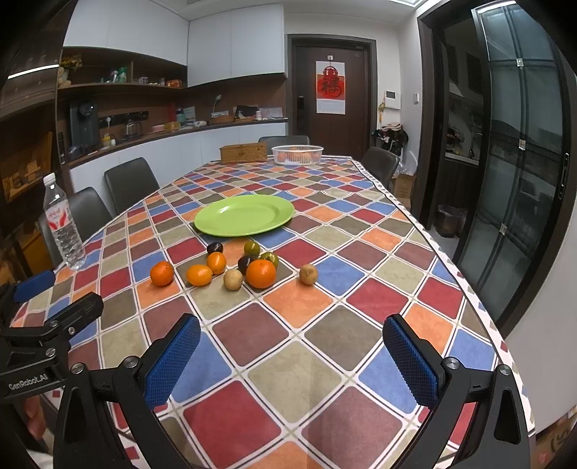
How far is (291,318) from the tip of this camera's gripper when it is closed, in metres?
0.13

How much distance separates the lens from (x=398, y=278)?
0.31 metres

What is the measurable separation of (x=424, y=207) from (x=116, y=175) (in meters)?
2.51

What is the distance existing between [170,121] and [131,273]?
8.117 feet

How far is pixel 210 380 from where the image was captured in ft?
0.59

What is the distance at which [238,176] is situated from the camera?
846 mm

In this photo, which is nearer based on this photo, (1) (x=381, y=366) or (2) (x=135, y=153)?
(1) (x=381, y=366)

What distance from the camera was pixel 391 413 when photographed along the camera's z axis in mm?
144

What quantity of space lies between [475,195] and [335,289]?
1.45 m

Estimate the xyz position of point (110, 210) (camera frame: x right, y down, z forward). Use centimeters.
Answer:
(-101.3, -21.1, 92.4)

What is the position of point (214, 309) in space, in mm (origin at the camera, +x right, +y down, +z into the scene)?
(-98, 77, 260)

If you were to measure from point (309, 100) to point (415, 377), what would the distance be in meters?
2.71

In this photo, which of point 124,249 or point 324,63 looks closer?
point 124,249

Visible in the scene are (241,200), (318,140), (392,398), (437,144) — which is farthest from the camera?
(318,140)

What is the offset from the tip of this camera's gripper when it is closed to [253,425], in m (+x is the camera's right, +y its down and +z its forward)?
(-0.034, 0.114, 0.014)

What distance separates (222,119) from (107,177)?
1511mm

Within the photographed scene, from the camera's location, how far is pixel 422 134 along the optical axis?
1557mm

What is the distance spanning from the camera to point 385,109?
76.74 inches

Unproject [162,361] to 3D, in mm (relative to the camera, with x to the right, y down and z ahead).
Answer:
(-50, 43, 66)

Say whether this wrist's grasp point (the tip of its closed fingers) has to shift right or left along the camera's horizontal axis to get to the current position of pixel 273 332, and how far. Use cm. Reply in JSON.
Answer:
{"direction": "left", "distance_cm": 2.2}

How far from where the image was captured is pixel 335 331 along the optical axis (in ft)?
0.77

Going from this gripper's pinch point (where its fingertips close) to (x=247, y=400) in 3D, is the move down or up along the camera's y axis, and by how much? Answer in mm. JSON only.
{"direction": "down", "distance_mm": 101}

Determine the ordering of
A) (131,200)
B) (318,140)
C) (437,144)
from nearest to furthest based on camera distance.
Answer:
(131,200) < (437,144) < (318,140)

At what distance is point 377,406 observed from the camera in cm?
15.3

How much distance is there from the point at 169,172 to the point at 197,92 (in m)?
1.25

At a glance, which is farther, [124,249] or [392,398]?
[124,249]

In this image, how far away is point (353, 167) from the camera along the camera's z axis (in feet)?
3.23
